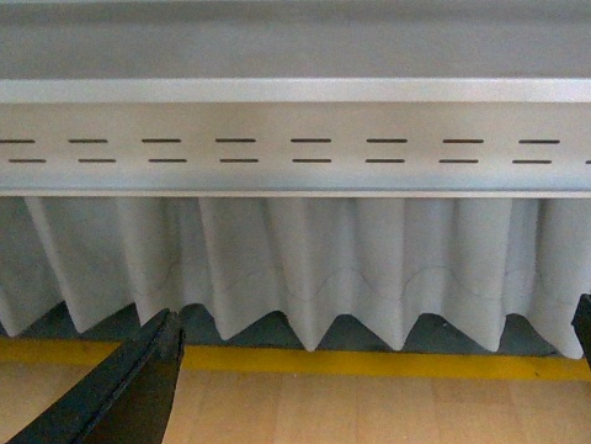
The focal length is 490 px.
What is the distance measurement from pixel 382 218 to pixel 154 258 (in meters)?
0.357

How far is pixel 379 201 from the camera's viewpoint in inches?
27.10

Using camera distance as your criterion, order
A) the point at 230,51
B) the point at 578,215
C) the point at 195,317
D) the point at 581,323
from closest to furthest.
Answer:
the point at 581,323, the point at 230,51, the point at 578,215, the point at 195,317

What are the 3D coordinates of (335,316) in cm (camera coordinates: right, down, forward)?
(6.2, 14.6, 76.5)

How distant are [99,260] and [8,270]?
0.147 m

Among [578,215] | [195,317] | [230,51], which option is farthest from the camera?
[195,317]

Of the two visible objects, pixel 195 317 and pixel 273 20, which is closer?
pixel 273 20

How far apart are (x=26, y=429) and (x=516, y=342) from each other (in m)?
0.837

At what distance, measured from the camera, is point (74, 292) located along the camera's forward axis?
2.501ft

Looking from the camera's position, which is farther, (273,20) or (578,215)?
(578,215)

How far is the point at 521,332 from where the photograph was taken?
2.579 feet

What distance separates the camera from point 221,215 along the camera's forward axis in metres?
0.725

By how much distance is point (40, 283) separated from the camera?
0.844 m

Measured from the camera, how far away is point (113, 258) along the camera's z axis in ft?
2.660

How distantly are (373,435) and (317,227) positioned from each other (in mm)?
311

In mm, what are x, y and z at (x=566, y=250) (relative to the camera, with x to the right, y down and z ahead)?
(399, 43, 702)

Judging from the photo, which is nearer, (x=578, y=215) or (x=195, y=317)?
(x=578, y=215)

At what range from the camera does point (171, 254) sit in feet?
2.615

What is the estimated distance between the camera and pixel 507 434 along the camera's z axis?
0.701 metres

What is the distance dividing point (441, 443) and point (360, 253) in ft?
0.964

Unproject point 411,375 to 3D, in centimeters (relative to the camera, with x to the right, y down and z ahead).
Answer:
(18.6, 24.4, 78.2)

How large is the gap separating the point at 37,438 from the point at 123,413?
13 millimetres

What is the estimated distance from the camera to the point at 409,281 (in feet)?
2.549
